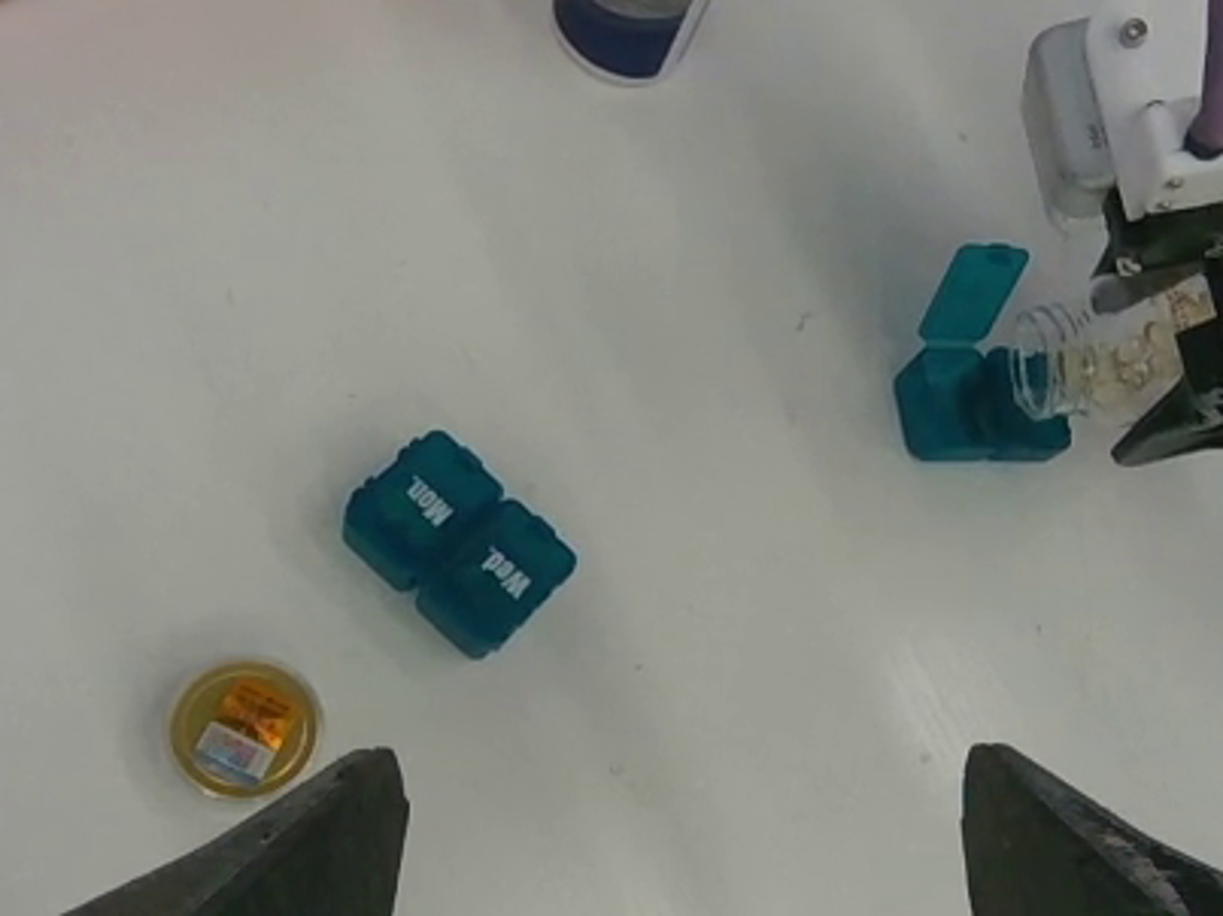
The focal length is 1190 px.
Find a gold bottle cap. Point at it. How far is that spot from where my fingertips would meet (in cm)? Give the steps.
Where the fingertips would meet: pixel (676, 764), depth ≈ 14.9 cm
Gold bottle cap: pixel (247, 732), depth ≈ 30.2 cm
Forward = object depth - fingertip depth = 30.2 - 14.9 = 15.3 cm
Right of the fingertips ≈ -11.2 cm
Down from the fingertips ≈ 1.2 cm
Total distance = √(forward² + right² + down²) = √(15.3² + (-11.2)² + 1.2²) = 19.0 cm
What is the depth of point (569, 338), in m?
0.387
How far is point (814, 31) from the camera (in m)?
0.466
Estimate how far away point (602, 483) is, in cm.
37.6
